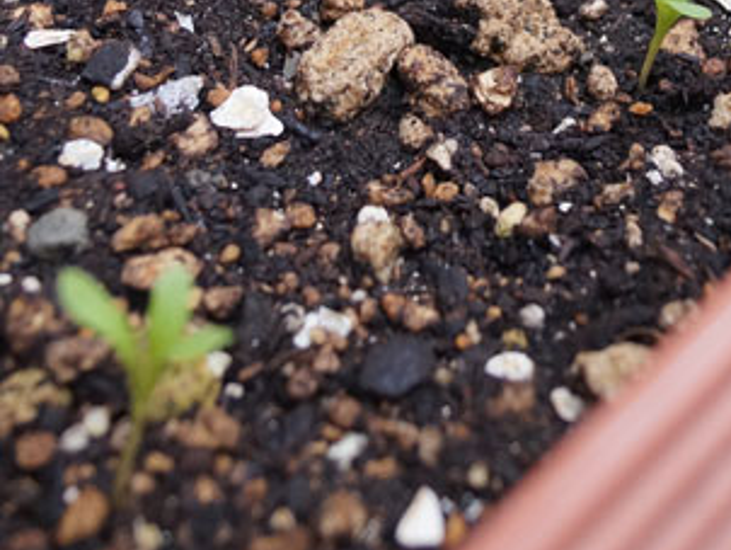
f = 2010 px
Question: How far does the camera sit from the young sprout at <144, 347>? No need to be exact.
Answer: Approx. 23 centimetres.

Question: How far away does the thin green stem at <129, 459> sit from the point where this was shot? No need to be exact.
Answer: Approx. 22 centimetres.

